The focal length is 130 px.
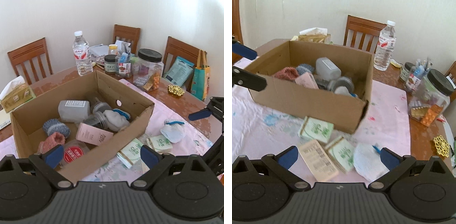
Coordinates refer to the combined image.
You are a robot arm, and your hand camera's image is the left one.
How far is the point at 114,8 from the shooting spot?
1.21 meters

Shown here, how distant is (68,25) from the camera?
3.478 feet

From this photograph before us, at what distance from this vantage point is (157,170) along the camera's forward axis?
7.2cm

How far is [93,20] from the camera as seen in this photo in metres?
1.19

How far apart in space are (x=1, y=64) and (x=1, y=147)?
101.8 centimetres

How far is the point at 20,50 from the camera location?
85.6cm

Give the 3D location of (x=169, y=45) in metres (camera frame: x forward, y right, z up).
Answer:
(0.956, 0.524, 0.595)

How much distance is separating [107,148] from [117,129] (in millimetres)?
108

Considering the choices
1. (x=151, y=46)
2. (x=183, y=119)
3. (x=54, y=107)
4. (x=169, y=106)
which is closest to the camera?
(x=54, y=107)

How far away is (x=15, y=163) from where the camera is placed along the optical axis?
0.216 ft

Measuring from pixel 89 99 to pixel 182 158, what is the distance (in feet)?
1.12

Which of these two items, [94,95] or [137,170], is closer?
[137,170]

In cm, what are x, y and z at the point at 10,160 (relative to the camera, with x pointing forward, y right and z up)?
(6.9, -7.6, -3.7)

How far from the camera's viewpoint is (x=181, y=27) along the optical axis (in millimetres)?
806

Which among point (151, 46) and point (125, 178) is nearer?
point (125, 178)

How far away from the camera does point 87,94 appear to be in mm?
417

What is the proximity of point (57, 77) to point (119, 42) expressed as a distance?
105.7cm
